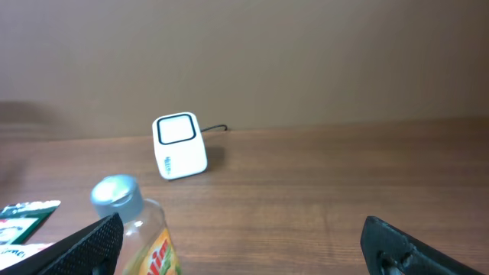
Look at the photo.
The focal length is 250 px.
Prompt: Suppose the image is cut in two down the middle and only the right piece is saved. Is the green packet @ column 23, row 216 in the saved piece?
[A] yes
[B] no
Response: [B]

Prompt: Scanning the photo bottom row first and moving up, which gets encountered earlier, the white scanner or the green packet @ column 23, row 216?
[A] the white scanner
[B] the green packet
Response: [B]

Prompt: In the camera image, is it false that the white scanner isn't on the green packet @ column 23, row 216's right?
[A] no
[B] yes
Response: [B]

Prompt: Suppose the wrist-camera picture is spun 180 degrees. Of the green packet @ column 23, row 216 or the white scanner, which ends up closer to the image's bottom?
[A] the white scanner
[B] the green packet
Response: [A]

